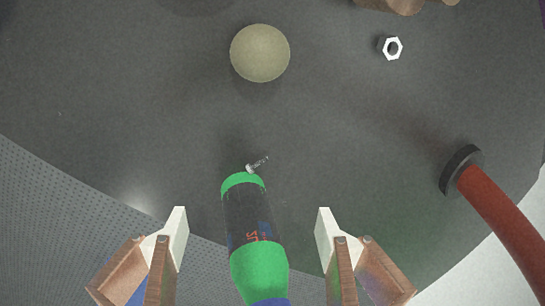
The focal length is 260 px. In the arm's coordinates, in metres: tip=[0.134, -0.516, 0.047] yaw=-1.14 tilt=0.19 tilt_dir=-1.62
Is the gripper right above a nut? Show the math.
Nut: at (393, 49)
Going straight down, the gripper lands at: (235, 146)
Error right in the picture ≈ 0.138 m
Error up in the picture ≈ 0.089 m
Picture right, in the arm's axes = (cos(yaw), sin(yaw)) = (cos(-1.14), sin(-1.14)) = (0.418, -0.909)
Picture up, in the arm's axes = (-sin(yaw), cos(yaw)) = (0.909, 0.418)
Move = error right × picture right + error up × picture up = 0.138 × (0.418, -0.909) + 0.089 × (0.909, 0.418) = (0.139, -0.088) m
New position = tip + move = (0.134, -0.516) + (0.139, -0.088) = (0.273, -0.604) m
Length of the move = √(0.139² + (-0.088)²) = 0.165 m
Lined up (within 0.02 m)? 0.165 ≥ 0.02, so no
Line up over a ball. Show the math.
Ball: at (259, 52)
Going straight down, the gripper lands at: (235, 146)
Error right in the picture ≈ 0.013 m
Error up in the picture ≈ 0.088 m
Picture right, in the arm's axes = (cos(yaw), sin(yaw)) = (cos(-1.14), sin(-1.14)) = (0.418, -0.909)
Picture up, in the arm's axes = (-sin(yaw), cos(yaw)) = (0.909, 0.418)
Move = error right × picture right + error up × picture up = 0.013 × (0.418, -0.909) + 0.088 × (0.909, 0.418) = (0.085, 0.025) m
New position = tip + move = (0.134, -0.516) + (0.085, 0.025) = (0.219, -0.491) m
Length of the move = √(0.085² + 0.025²) = 0.089 m
Lined up already (within 0.02 m)? 0.089 ≥ 0.02, so no
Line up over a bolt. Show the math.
Bolt: at (255, 165)
Going straight down, the gripper lands at: (235, 146)
Error right in the picture ≈ 0.017 m
Error up in the picture ≈ -0.019 m
Picture right, in the arm's axes = (cos(yaw), sin(yaw)) = (cos(-1.14), sin(-1.14)) = (0.418, -0.909)
Picture up, in the arm's axes = (-sin(yaw), cos(yaw)) = (0.909, 0.418)
Move = error right × picture right + error up × picture up = 0.017 × (0.418, -0.909) + (-0.019) × (0.909, 0.418) = (-0.010, -0.023) m
New position = tip + move = (0.134, -0.516) + (-0.010, -0.023) = (0.124, -0.539) m
Length of the move = √((-0.010)² + (-0.023)²) = 0.025 m
Lined up already (within 0.02 m)? 0.025 ≥ 0.02, so no
